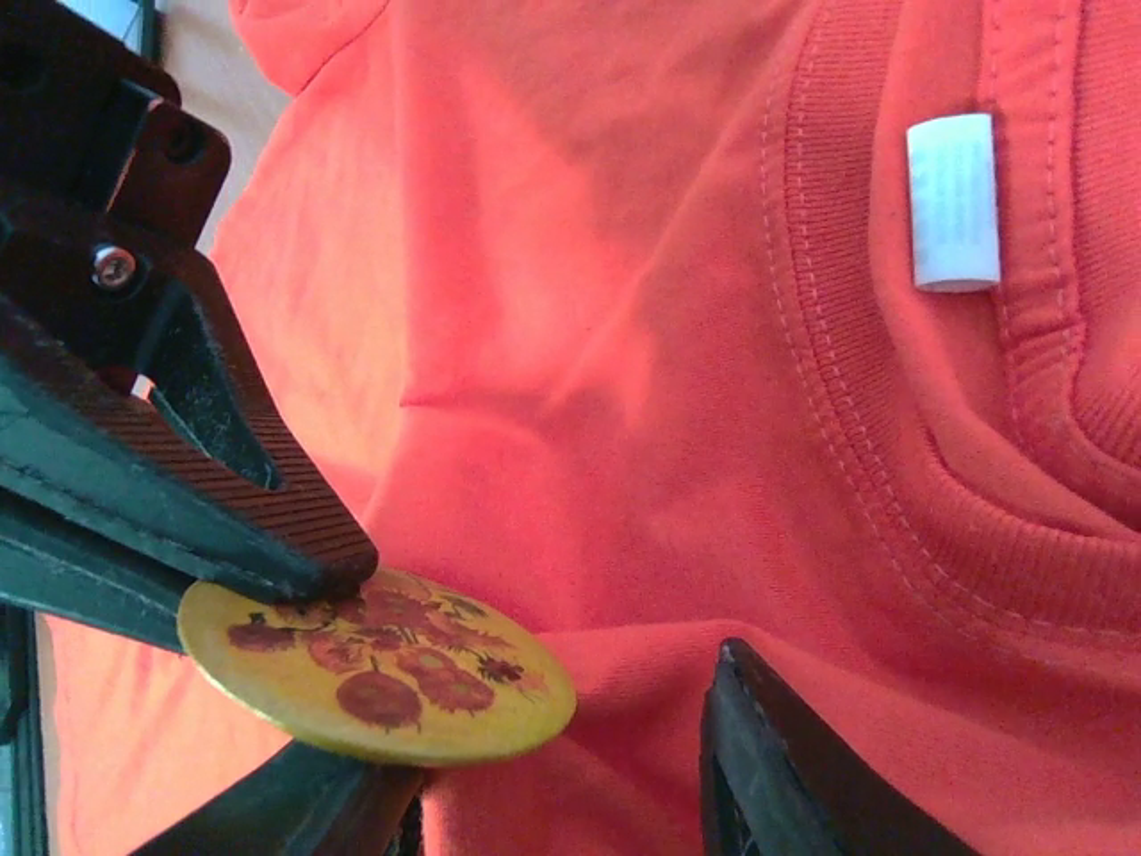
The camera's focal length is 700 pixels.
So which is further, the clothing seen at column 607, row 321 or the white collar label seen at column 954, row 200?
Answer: The clothing is the farther one.
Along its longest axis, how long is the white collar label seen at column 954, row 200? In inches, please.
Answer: About 1.1 inches, I think.
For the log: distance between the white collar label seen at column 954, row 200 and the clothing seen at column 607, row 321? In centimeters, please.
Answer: I get 7.1 centimeters.
